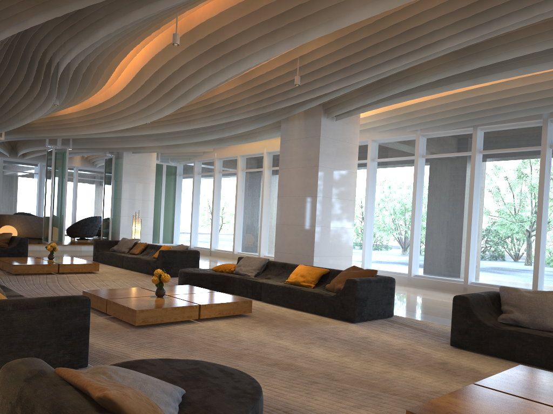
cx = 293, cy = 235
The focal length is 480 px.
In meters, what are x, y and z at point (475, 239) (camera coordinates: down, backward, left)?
(0.10, -10.17, -3.87)

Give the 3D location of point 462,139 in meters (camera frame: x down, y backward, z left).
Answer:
(-2.09, -10.47, -3.69)

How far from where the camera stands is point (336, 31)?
678 centimetres

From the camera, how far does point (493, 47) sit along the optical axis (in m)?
6.19

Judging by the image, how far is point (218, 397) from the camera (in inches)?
96.9

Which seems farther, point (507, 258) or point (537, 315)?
point (507, 258)

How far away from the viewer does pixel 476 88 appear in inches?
351

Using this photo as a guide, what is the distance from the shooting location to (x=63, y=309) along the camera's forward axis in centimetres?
363

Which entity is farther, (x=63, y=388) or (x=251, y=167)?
(x=251, y=167)

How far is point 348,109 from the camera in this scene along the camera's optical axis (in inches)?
362

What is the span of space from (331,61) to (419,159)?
14.8 ft

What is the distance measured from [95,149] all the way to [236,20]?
12.4m

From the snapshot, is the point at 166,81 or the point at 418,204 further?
the point at 418,204

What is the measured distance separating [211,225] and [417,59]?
38.6 ft

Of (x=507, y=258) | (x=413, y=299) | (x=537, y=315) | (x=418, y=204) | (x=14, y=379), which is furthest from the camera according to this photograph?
(x=418, y=204)

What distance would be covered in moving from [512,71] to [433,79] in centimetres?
108

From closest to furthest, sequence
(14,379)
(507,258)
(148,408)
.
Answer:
(148,408) → (14,379) → (507,258)

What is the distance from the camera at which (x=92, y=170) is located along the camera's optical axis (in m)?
23.6

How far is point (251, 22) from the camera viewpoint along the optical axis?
20.0 feet

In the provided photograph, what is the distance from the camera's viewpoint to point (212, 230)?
671 inches

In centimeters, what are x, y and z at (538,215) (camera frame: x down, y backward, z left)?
(-36, -907, -465)

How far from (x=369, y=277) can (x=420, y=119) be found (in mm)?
5418

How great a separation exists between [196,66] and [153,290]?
3.69 m
